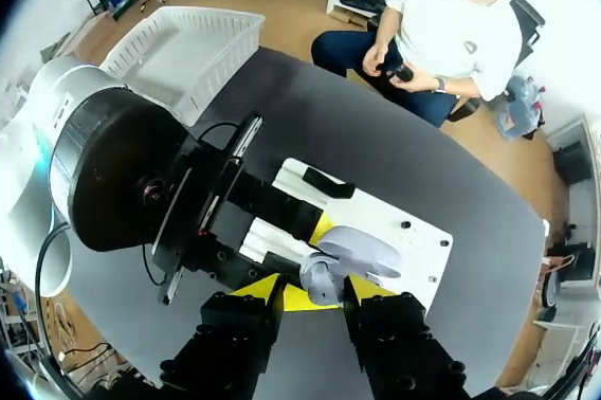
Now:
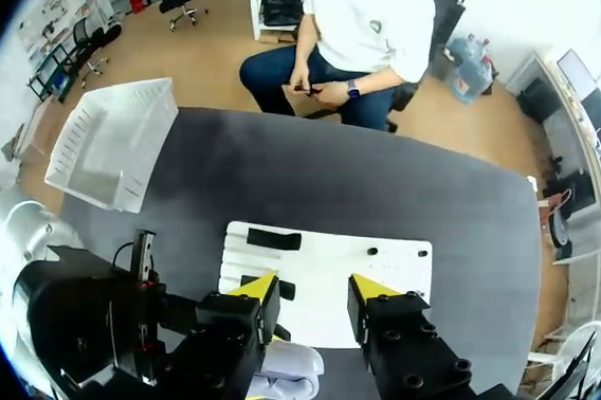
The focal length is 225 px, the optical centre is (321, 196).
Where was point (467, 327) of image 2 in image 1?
[458, 329]
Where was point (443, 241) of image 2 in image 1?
[463, 240]
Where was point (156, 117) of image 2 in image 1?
[239, 45]
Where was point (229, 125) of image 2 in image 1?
[304, 75]
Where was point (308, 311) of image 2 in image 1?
hidden
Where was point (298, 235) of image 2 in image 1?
[352, 186]
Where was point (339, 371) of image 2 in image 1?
[339, 332]
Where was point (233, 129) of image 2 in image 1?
[307, 80]
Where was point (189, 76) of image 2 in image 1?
hidden
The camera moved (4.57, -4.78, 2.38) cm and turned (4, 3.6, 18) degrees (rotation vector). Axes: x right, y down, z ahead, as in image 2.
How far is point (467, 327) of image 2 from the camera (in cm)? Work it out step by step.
Same point in image 1: (458, 329)
Lens distortion: too large to triangulate
Estimated depth ≈ 27.2 cm
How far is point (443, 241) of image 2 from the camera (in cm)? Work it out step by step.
Same point in image 1: (463, 240)
Lens distortion: too large to triangulate
Estimated depth ≈ 31.7 cm
